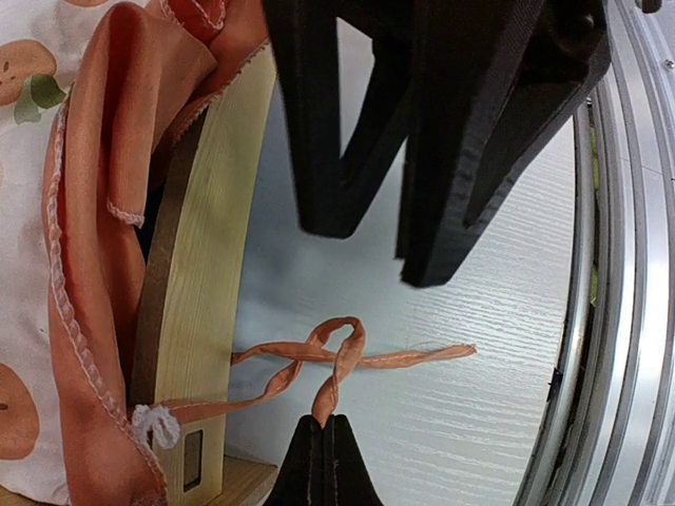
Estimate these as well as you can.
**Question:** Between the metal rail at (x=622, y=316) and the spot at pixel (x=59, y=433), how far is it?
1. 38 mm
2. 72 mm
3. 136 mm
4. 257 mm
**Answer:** 4

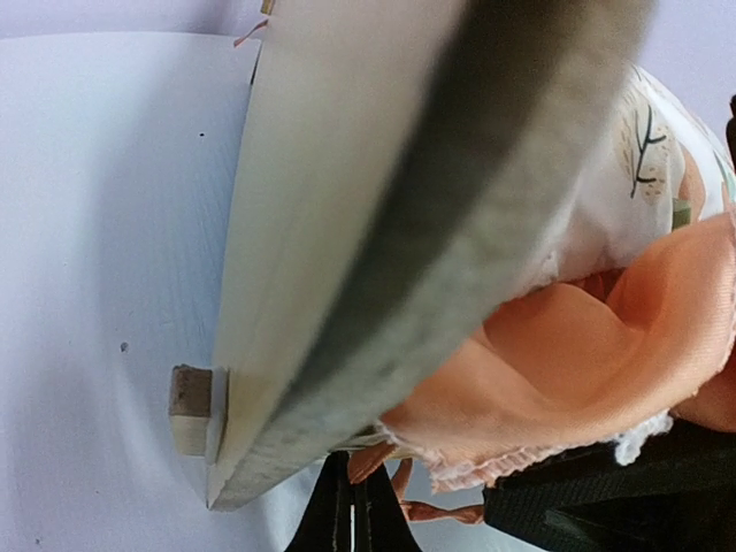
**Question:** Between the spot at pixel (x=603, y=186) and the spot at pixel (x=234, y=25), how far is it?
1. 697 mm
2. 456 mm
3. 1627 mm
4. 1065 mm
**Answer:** 2

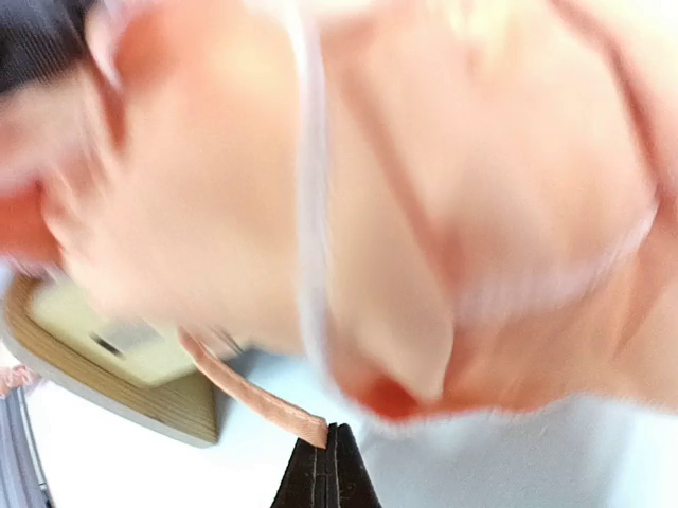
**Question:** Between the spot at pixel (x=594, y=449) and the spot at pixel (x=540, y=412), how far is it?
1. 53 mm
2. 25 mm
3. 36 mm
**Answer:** 2

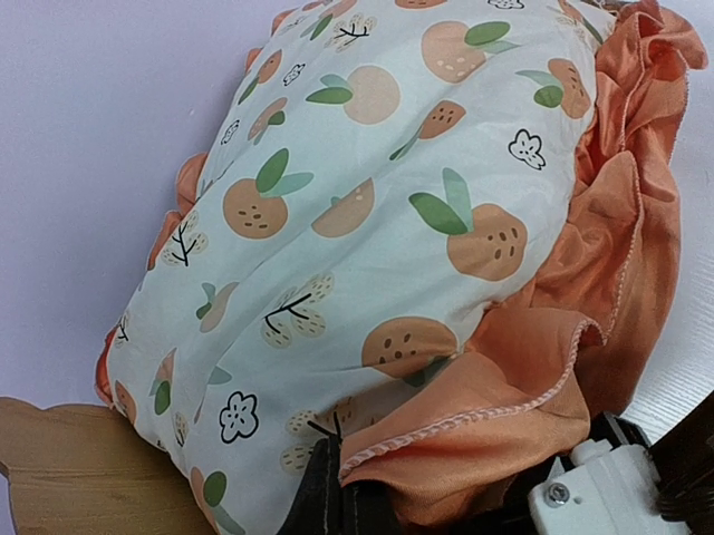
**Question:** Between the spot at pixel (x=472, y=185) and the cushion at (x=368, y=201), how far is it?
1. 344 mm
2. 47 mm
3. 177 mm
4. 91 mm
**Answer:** 2

